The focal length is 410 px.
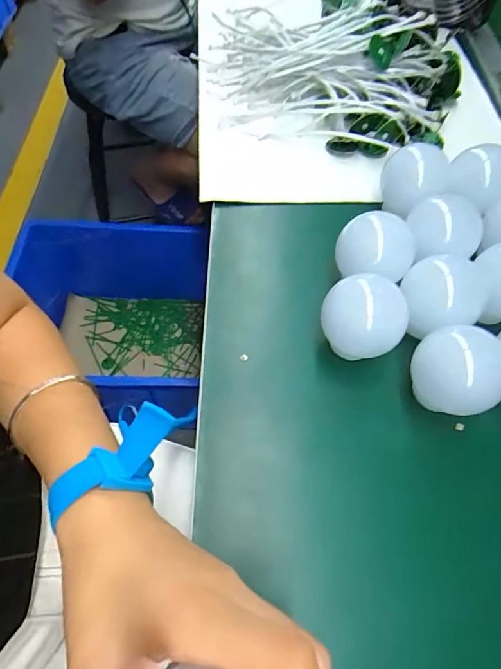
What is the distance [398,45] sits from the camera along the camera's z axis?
460 mm

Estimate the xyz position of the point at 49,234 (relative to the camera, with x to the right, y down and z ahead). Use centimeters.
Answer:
(-50.5, -25.1, 103.5)

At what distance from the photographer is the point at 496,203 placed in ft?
1.158

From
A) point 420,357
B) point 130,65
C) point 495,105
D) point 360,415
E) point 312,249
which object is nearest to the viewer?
point 420,357

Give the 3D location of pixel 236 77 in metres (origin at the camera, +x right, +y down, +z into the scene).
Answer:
(-0.017, -0.309, 0.496)

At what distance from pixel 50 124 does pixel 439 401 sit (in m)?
1.195

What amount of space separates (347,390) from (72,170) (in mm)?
1167

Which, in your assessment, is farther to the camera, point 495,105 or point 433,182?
point 495,105

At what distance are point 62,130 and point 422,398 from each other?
3.925ft

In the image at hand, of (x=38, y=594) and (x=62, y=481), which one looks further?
(x=38, y=594)

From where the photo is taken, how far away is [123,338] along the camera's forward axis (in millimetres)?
1107

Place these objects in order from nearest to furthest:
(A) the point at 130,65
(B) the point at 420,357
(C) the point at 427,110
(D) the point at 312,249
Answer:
(B) the point at 420,357, (D) the point at 312,249, (C) the point at 427,110, (A) the point at 130,65

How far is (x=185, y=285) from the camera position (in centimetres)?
111.2

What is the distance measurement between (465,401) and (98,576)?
241 millimetres

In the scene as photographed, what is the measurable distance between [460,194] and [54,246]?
98.9 cm

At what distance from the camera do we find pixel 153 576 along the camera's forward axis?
16.4 cm

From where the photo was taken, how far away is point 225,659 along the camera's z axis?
140 mm

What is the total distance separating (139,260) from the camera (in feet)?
3.493

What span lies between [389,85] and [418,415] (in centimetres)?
36.2

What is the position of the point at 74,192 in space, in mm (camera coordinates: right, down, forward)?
(-526, -425, 1232)

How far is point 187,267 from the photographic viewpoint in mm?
1056

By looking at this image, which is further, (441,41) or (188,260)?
(188,260)

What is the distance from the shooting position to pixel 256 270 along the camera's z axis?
0.365 meters
